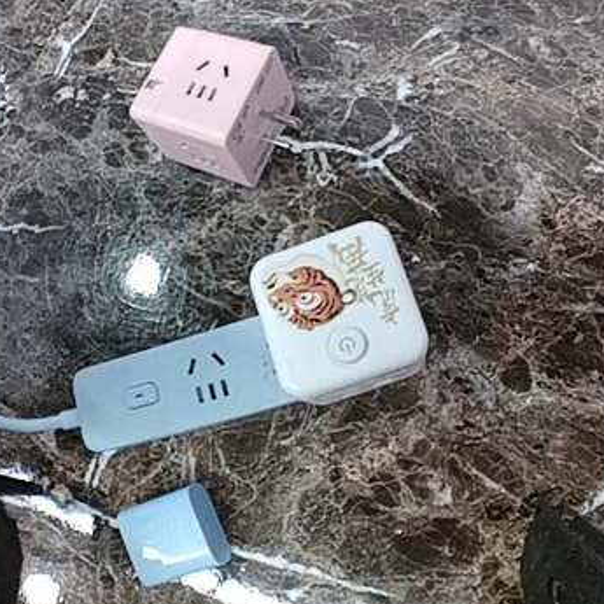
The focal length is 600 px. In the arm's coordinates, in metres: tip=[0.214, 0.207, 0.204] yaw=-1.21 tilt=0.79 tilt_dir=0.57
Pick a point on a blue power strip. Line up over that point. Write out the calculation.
Blue power strip: at (207, 379)
Going straight down, the gripper lands at: (355, 473)
Error right in the image ≈ -0.067 m
Error up in the image ≈ 0.046 m
Image right, in the arm's axes = (cos(yaw), sin(yaw)) = (cos(-1.21), sin(-1.21)) = (0.353, -0.936)
Image up, in the arm's axes = (-sin(yaw), cos(yaw)) = (0.936, 0.353)
Move = error right × image right + error up × image up = -0.067 × (0.353, -0.936) + 0.046 × (0.936, 0.353) = (0.019, 0.079) m
Target = tip + move = (0.214, 0.207) + (0.019, 0.079) = (0.233, 0.286) m
Length of the move = √(0.019² + 0.079²) = 0.081 m
Lined up already (within 0.02 m)? 0.081 ≥ 0.02, so no
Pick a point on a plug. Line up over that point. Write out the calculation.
Plug: at (214, 98)
Going straight down, the gripper lands at: (355, 473)
Error right in the image ≈ -0.057 m
Error up in the image ≈ 0.177 m
Image right, in the arm's axes = (cos(yaw), sin(yaw)) = (cos(-1.21), sin(-1.21)) = (0.353, -0.936)
Image up, in the arm's axes = (-sin(yaw), cos(yaw)) = (0.936, 0.353)
Move = error right × image right + error up × image up = -0.057 × (0.353, -0.936) + 0.177 × (0.936, 0.353) = (0.146, 0.116) m
Target = tip + move = (0.214, 0.207) + (0.146, 0.116) = (0.360, 0.323) m
Length of the move = √(0.146² + 0.116²) = 0.186 m
Lined up already (within 0.02 m)? 0.186 ≥ 0.02, so no
